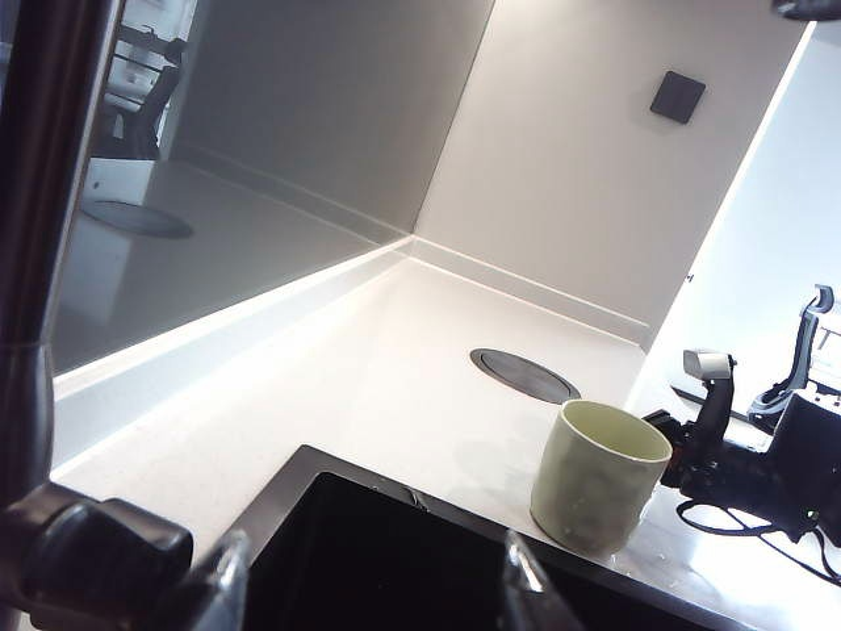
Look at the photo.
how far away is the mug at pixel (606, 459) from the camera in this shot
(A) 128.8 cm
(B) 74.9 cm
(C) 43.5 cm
C
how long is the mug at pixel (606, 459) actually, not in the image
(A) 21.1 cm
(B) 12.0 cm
B
